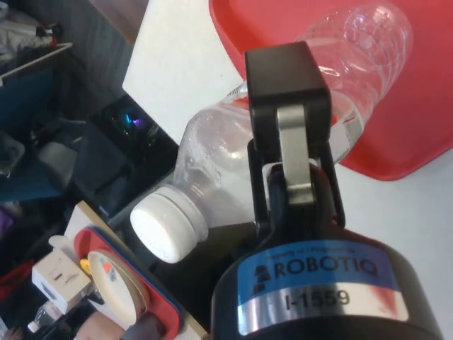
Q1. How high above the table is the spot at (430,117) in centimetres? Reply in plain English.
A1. It's 0.0 cm up.

